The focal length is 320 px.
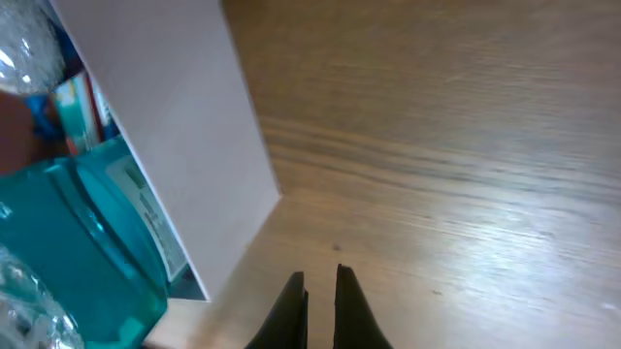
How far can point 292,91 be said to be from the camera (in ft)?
0.60

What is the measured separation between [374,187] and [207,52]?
122 mm

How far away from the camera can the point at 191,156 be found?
0.491 ft

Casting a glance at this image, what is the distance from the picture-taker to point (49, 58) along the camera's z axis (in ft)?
0.33

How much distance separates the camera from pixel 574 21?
131mm

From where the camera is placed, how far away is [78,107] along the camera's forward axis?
0.22 metres

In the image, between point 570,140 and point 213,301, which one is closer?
point 570,140

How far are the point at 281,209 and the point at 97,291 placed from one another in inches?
4.80

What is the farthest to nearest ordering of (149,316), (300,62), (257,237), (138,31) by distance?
(257,237)
(300,62)
(149,316)
(138,31)

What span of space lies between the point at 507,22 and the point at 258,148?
14.5cm

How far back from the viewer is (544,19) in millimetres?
133

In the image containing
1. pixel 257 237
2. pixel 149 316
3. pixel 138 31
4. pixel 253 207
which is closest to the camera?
pixel 138 31

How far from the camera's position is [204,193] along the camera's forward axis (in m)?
0.16

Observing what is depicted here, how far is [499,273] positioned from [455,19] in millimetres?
158

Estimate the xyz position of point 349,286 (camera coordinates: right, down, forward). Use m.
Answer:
(0.011, 0.029, 0.081)

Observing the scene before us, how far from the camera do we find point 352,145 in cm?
18.8

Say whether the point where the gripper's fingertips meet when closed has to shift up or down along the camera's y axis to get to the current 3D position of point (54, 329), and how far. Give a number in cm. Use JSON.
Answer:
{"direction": "down", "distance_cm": 2.8}

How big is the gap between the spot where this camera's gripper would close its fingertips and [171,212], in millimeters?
76

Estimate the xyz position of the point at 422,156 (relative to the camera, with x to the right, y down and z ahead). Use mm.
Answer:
(65, -10, 179)

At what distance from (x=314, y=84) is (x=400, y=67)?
1.83 inches

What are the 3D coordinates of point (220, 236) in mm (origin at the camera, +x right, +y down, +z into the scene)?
(-46, 33, 167)

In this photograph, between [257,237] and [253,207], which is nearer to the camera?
[253,207]

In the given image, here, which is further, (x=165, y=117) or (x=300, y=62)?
(x=300, y=62)

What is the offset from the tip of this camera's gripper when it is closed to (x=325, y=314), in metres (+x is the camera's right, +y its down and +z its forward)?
(0.016, 0.088, 0.178)

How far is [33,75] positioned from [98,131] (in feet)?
0.46

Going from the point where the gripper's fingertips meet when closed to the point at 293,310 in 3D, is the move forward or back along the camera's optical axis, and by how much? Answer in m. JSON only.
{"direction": "back", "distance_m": 0.026}

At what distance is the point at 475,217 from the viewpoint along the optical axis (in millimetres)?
187
